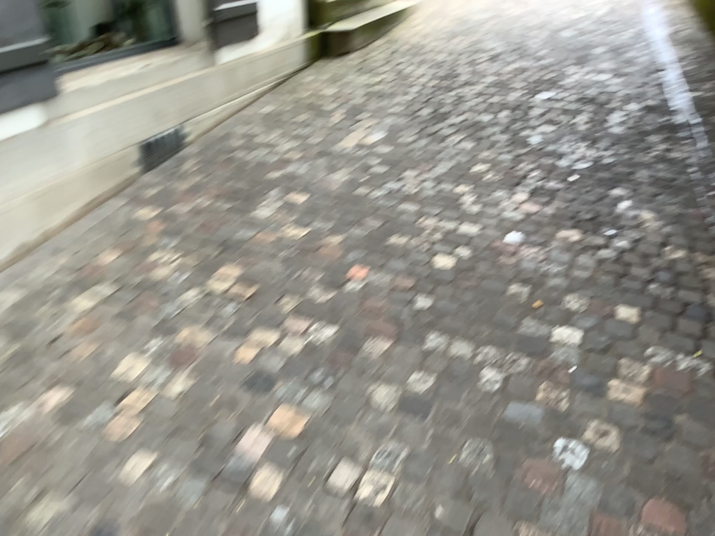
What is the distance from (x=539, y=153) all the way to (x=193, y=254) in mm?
2029

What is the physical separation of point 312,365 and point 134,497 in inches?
25.9

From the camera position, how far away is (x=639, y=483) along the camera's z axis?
1.55 m

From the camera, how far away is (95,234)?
2.67 metres

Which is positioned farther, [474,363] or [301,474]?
[474,363]

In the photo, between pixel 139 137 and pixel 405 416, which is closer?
pixel 405 416

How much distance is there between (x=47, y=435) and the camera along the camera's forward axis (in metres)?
1.71

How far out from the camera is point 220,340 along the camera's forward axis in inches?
80.4

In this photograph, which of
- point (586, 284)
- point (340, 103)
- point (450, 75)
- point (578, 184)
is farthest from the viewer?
point (450, 75)

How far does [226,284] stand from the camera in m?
2.31

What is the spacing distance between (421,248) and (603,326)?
2.58 feet

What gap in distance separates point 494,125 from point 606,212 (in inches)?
45.1

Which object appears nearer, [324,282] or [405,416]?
[405,416]

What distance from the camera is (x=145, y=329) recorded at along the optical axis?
2.09 metres

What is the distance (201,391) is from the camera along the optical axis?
1.85m

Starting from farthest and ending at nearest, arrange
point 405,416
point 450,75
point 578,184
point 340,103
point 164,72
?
point 450,75
point 340,103
point 164,72
point 578,184
point 405,416

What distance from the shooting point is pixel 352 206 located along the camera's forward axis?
2.82 meters

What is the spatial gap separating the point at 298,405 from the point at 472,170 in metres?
1.84

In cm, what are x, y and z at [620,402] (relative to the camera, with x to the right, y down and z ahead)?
(81, 40, 179)

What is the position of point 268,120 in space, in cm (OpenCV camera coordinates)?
(-55, -98, 390)

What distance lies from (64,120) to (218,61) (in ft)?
4.06

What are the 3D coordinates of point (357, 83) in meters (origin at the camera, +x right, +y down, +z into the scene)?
(0.05, -1.43, 4.59)

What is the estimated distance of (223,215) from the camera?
2771mm
